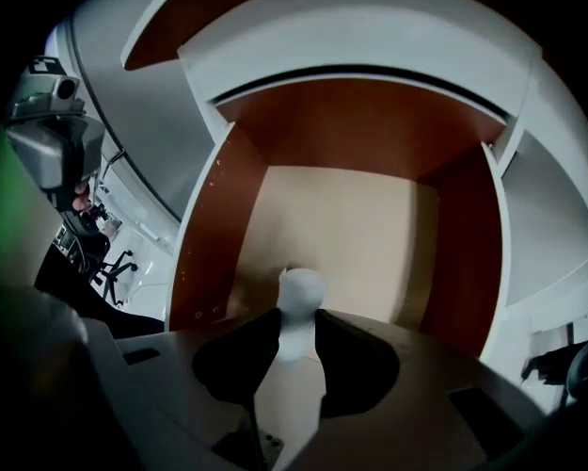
(1) Tell me how far it is between the tan floor at (x=341, y=232) and the spot at (x=400, y=289). Give it in cm. No need to be exact. Leave out the unit.
Solution: 12
(2) How far does the tan floor at (x=341, y=232) lie from the point of view of this shot? Give it in cm. No need to be exact. Leave out the unit.
Solution: 19
(3) What distance separates the spot at (x=377, y=284) from the spot at (x=200, y=321)? Give it in cm. No need to be exact. Leave out the unit.
Solution: 25
